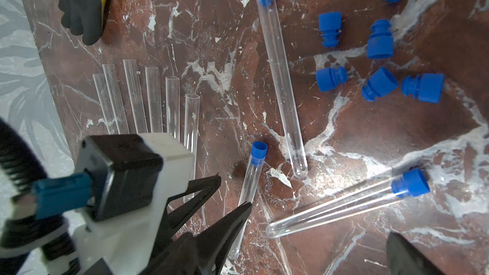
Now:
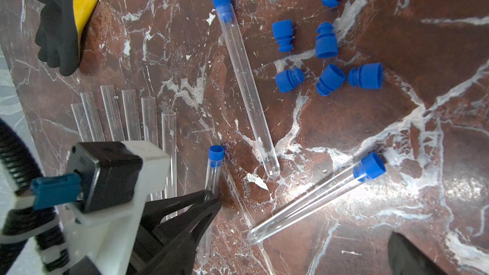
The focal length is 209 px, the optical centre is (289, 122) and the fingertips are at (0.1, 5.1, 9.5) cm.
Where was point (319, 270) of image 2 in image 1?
[337, 273]
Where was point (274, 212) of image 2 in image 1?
[296, 210]
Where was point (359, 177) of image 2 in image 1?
[399, 193]
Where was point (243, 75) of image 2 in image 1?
[277, 66]
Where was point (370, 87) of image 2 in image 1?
[428, 100]
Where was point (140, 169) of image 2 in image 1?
[160, 170]
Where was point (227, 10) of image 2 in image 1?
out of view
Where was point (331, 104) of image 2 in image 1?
[375, 110]
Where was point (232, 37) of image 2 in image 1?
[269, 23]
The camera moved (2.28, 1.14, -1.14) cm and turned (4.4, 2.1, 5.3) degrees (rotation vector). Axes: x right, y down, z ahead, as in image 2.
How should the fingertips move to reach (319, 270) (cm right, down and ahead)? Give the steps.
Match in image 1: (337, 273)
Lens distortion: small
With the camera's turn undone = (337, 273) rotated by (-4.4, -2.1, -5.3) degrees = (347, 292)
Shift in x = 347 − 319 = 28 px
Pixels from centre = 347 − 289 = 58 px
Depth = (focal length × move right − pixels from centre × move ahead) / shift = (209 × 2.28 − 58 × (-1.14)) / 28 = (476.52 − (-66.12)) / 28 = 542.64 / 28 = 19.4 cm
Right of the camera ≈ 2.8 cm
Down from the camera ≈ 12.8 cm
Offset = (right, down, depth) − fingertips = (2.8, 12.8, 19.4) − (0.1, 5.1, 9.5) = (2.7, 7.7, 9.9) cm
Between the fingers? no
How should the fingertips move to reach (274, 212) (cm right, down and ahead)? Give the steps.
Match in image 1: (296, 210)
Lens distortion: small
With the camera's turn undone = (296, 210) rotated by (-4.4, -2.1, -5.3) degrees = (298, 229)
Shift in x = 298 − 274 = 24 px
Pixels from centre = 298 − 289 = 9 px
Depth = (focal length × move right − pixels from centre × move ahead) / shift = (209 × 2.28 − 9 × (-1.14)) / 24 = (476.52 − (-10.26)) / 24 = 486.78 / 24 = 20.3 cm
Right of the camera ≈ -1.5 cm
Down from the camera ≈ 8.2 cm
Offset = (right, down, depth) − fingertips = (-1.5, 8.2, 20.3) − (0.1, 5.1, 9.5) = (-1.6, 3.1, 10.8) cm
Between the fingers? no
